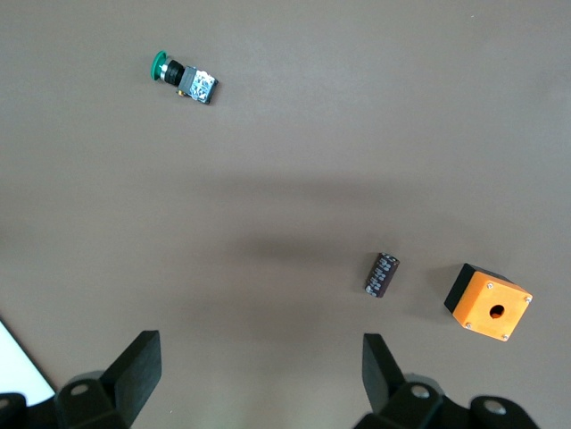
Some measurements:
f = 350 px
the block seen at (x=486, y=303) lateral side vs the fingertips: right
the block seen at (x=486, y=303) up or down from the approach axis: down
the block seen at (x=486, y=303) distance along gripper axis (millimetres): 304
